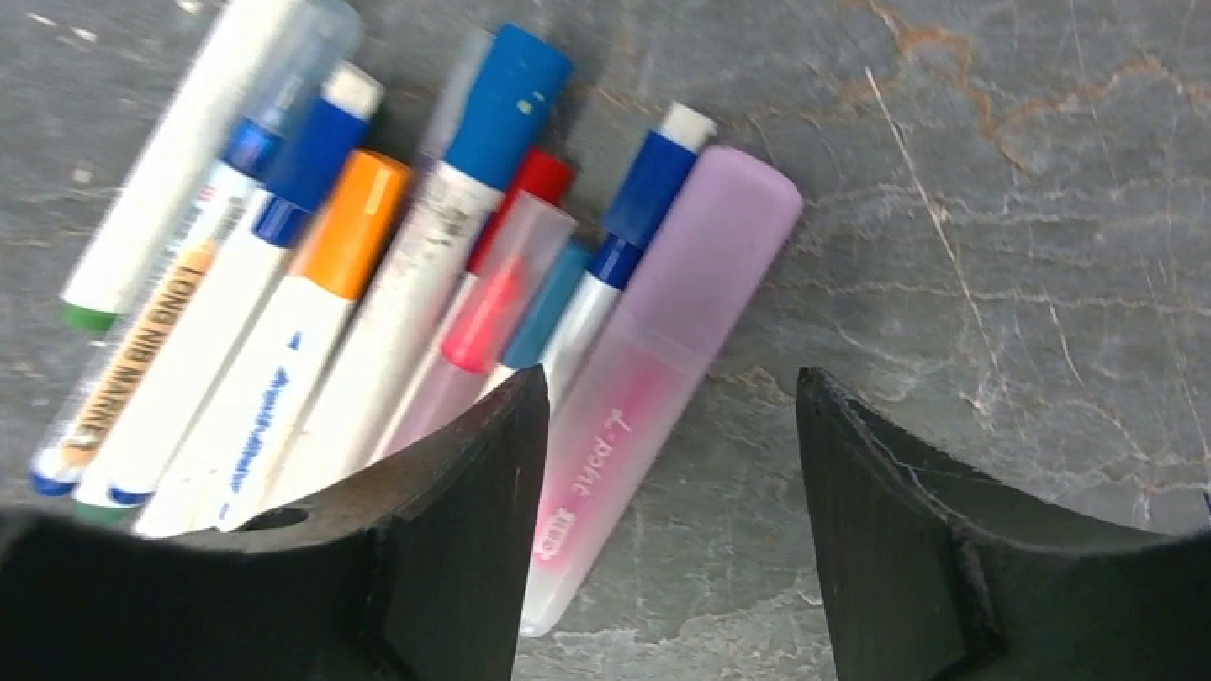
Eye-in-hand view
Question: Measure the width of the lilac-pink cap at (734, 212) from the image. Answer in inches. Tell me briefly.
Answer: The width of the lilac-pink cap at (734, 212) is 1.0 inches.

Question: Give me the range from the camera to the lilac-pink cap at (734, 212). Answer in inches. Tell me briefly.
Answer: Seen from the camera, the lilac-pink cap at (734, 212) lies at a depth of 6.0 inches.

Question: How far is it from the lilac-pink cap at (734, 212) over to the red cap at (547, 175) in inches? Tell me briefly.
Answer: From the lilac-pink cap at (734, 212) to the red cap at (547, 175) it is 1.6 inches.

